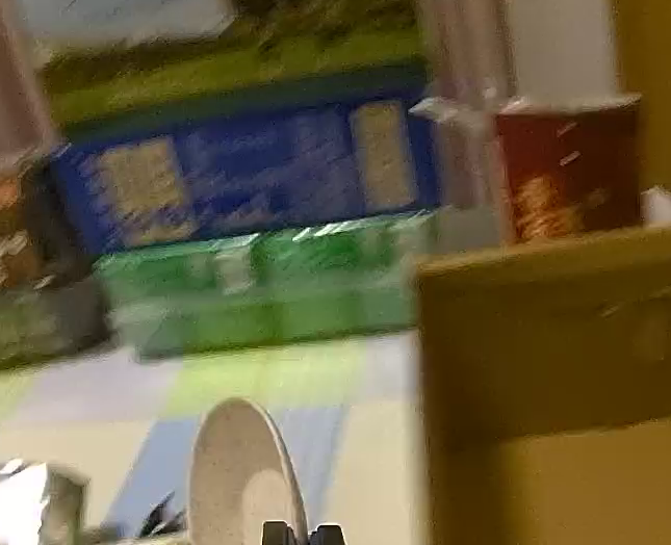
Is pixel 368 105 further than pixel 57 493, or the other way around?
pixel 368 105

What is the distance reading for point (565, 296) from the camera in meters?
0.408

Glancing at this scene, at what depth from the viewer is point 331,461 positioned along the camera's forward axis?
477 millimetres

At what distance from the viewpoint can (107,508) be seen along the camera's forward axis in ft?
1.557

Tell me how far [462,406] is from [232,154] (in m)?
0.235

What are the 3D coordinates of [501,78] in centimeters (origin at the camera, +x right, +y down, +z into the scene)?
(32.1, -37.7, 145.3)

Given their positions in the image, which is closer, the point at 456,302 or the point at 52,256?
the point at 456,302

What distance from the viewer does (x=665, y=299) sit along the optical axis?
1.329 feet

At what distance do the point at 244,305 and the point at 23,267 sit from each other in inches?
7.41

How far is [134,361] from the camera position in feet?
2.060

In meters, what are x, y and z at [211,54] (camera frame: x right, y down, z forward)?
(-0.080, -0.146, 0.502)

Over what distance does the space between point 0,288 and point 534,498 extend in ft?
1.466

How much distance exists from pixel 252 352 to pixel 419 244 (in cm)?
15.8

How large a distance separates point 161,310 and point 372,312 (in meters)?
0.163

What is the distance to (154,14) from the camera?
49.0cm

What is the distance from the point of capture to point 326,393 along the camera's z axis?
541mm

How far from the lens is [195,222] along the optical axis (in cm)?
56.6

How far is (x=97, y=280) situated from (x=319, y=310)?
189 millimetres

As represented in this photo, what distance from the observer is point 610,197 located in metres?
0.487

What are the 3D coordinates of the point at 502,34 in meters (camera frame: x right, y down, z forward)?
(0.317, -0.452, 1.406)
